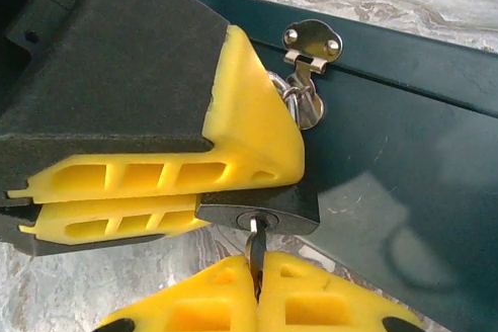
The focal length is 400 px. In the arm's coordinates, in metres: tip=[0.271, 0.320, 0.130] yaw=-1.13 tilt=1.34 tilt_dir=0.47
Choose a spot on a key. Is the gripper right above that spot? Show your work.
Key: at (253, 249)
Where the gripper would land: (258, 276)
Gap right in the picture ≈ 0.000 m
Gap up in the picture ≈ 0.002 m
Picture right, in the arm's axes = (cos(yaw), sin(yaw)) = (cos(-1.13), sin(-1.13)) = (0.427, -0.904)
Picture up, in the arm's axes = (-sin(yaw), cos(yaw)) = (0.904, 0.427)
Move = gap right * picture right + gap up * picture up = 0.000 * (0.427, -0.904) + 0.002 * (0.904, 0.427) = (0.002, 0.001) m
Goal = tip + move = (0.271, 0.320) + (0.002, 0.001) = (0.273, 0.321) m
Length of the move = sqrt(0.002^2 + 0.001^2) = 0.002 m
Lined up (within 0.02 m)? 0.002 < 0.02, so yes
